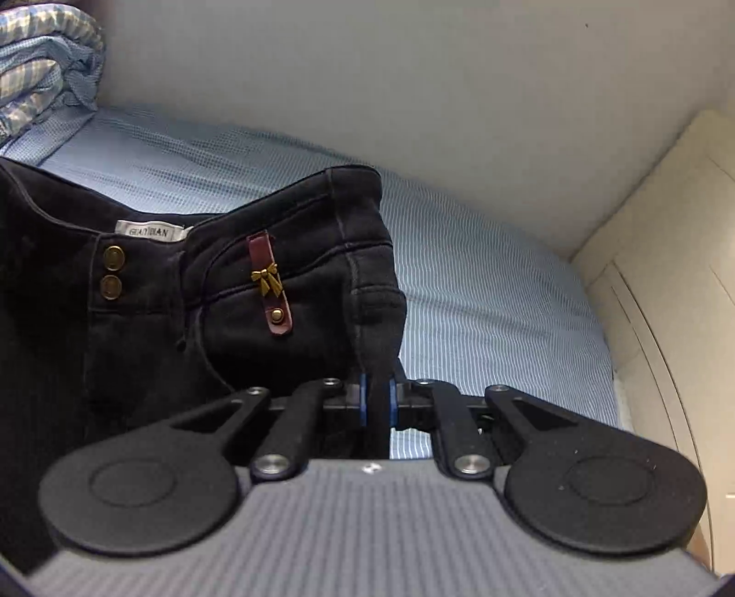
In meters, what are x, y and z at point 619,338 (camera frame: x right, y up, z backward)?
(0.620, -0.076, -0.700)

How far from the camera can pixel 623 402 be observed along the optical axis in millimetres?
631

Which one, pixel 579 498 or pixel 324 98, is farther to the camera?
pixel 324 98

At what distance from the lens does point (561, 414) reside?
7.8 centimetres

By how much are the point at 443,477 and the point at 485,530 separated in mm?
16

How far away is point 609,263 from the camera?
2.594 feet

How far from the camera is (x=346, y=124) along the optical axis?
2.186ft

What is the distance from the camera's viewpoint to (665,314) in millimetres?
586

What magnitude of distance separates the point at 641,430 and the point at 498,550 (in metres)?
0.81

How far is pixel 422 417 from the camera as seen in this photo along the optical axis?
0.331 ft

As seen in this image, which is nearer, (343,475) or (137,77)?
(343,475)

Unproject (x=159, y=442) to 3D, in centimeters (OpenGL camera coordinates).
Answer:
(-4.9, -3.1, -6.2)

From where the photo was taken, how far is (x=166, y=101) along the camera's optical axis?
1.937ft

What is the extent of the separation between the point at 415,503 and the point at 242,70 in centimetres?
80.9

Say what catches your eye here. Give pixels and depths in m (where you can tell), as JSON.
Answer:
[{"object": "cream panel", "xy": [666, 276], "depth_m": 0.603}, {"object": "jeans", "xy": [276, 276]}]

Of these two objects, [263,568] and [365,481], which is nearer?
[263,568]

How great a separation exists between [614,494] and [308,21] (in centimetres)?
78.6

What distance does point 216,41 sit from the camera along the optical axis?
0.51 meters
